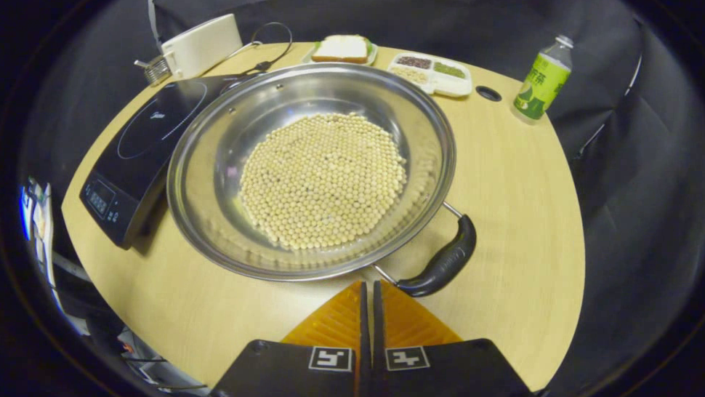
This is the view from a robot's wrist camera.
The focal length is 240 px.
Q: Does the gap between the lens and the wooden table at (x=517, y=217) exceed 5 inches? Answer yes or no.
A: yes
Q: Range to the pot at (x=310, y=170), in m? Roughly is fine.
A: about 0.23 meters
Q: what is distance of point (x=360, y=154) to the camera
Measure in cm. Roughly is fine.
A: about 24 centimeters
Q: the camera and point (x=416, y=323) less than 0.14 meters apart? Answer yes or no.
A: yes
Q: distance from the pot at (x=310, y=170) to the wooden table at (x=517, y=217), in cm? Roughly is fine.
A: about 24 centimeters
